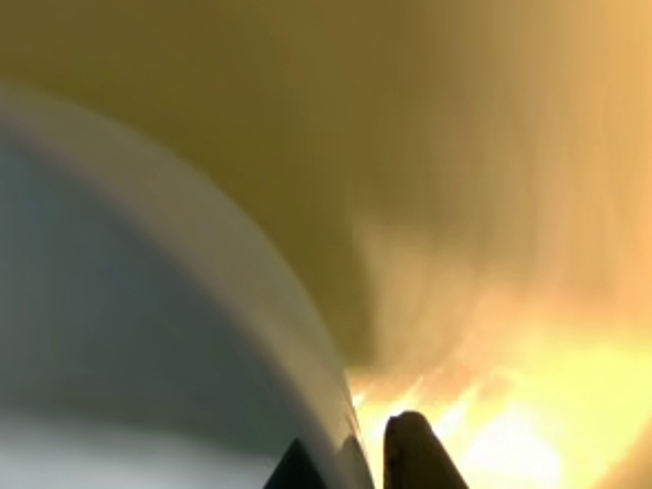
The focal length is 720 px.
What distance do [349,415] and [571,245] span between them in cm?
4.3

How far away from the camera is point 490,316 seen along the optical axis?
0.11 meters

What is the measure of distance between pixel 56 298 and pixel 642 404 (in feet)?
0.30

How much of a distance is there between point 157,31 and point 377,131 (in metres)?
0.03

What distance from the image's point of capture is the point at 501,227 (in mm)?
105

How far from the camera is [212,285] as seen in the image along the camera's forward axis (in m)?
0.10

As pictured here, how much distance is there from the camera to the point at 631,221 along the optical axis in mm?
108

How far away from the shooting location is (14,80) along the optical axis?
0.323 ft

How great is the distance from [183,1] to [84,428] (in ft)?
0.21

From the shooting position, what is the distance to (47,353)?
107 mm

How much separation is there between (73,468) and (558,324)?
7.8cm

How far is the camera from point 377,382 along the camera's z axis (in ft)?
0.36

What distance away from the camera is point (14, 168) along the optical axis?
0.10 meters

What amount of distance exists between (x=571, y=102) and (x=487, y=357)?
0.04 m

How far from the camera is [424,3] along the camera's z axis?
0.09 m

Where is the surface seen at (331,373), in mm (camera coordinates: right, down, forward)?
(1, 19, 109)

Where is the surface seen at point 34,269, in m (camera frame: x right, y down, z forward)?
(-0.041, 0.003, 0.103)

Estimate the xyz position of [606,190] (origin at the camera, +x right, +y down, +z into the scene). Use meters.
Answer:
(0.043, -0.008, 0.106)
